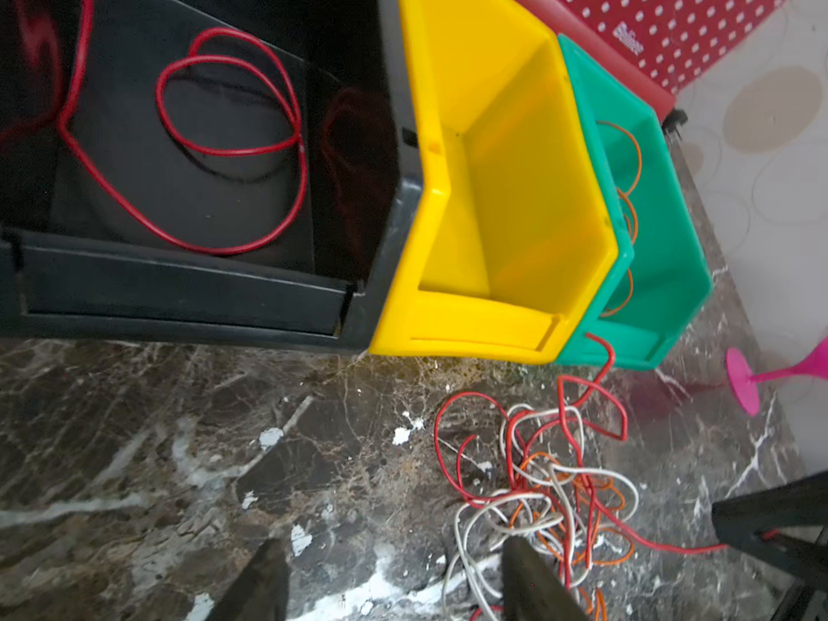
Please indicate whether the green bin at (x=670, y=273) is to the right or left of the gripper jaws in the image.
Right
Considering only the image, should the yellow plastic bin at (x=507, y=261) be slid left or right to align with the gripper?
Left
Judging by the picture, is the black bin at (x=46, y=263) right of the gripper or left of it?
Left
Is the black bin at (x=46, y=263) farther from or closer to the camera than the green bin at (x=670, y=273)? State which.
Closer
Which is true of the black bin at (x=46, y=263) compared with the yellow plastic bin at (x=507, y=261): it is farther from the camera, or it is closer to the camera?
Closer
